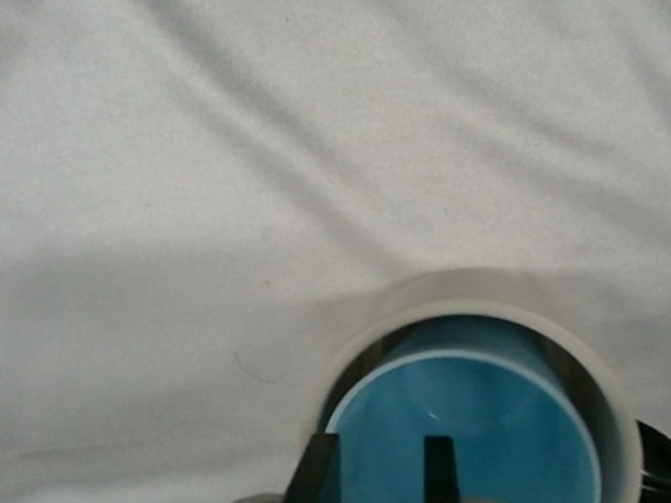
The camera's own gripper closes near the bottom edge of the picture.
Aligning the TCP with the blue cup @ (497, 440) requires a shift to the right.
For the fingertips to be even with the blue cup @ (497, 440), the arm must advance 7 cm.
